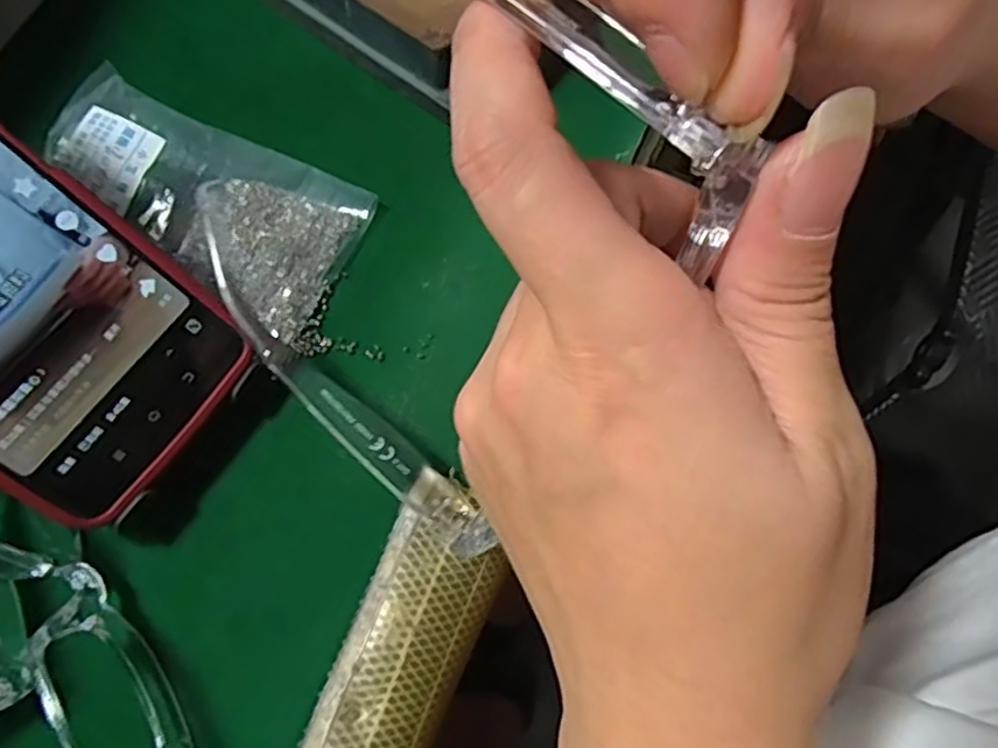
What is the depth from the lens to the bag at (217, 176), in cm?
26.7
